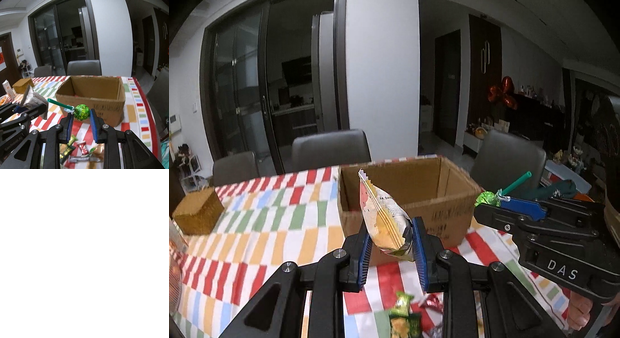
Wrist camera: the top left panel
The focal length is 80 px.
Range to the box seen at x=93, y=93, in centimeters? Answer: About 39 cm
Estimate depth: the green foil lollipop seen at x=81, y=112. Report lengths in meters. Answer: About 0.11 m
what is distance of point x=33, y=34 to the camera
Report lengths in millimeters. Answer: About 1394 mm
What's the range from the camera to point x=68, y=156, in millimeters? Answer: About 185 mm
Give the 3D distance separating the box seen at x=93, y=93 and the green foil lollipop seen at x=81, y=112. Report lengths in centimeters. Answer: About 28 cm
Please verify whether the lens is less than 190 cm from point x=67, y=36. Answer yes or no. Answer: No
